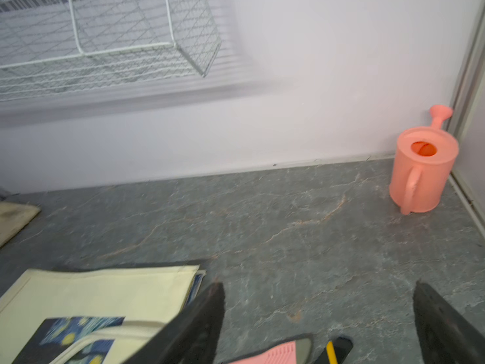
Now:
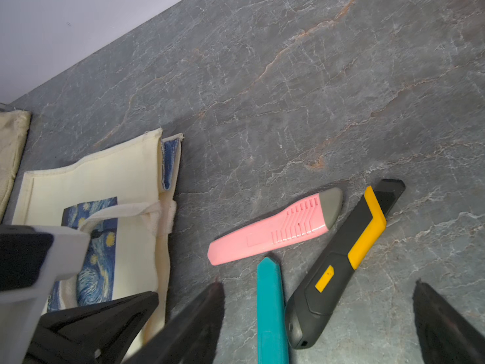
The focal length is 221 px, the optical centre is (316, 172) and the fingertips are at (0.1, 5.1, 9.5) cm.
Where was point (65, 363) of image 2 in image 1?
out of view
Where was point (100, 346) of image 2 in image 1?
out of view
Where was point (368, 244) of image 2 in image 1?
out of view
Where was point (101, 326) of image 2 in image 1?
out of view
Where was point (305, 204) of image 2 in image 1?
[283, 349]
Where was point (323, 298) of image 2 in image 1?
out of view
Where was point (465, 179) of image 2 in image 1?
[388, 346]
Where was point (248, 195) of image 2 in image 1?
[236, 333]
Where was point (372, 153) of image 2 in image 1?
[334, 315]
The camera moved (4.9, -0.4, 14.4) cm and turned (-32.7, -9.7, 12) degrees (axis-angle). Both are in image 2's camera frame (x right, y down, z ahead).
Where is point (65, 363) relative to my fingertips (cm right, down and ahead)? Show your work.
Match in image 1: out of view, so can't triangulate
Estimated depth ≈ 16.1 cm
Right of the camera ≈ -18.3 cm
Down from the camera ≈ 13.0 cm
Offset = (right, down, depth) - fingertips = (-18.3, 13.0, 16.1) - (0.1, 5.1, 9.5) = (-18.4, 7.9, 6.6) cm
Between the fingers? no
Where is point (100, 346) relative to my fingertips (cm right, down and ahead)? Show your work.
Match in image 1: out of view, so can't triangulate
Estimated depth ≈ 18.3 cm
Right of the camera ≈ -18.0 cm
Down from the camera ≈ 13.5 cm
Offset = (right, down, depth) - fingertips = (-18.0, 13.5, 18.3) - (0.1, 5.1, 9.5) = (-18.1, 8.4, 8.8) cm
Between the fingers? no
